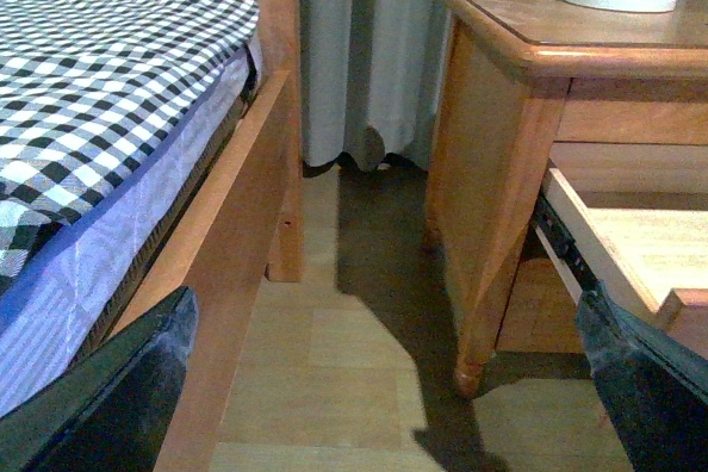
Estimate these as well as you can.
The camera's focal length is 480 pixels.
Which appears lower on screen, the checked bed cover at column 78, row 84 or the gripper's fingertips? the gripper's fingertips
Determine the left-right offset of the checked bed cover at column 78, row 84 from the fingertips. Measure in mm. 173 to the left
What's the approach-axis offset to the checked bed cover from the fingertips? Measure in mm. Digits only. 217
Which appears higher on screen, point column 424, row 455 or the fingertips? the fingertips
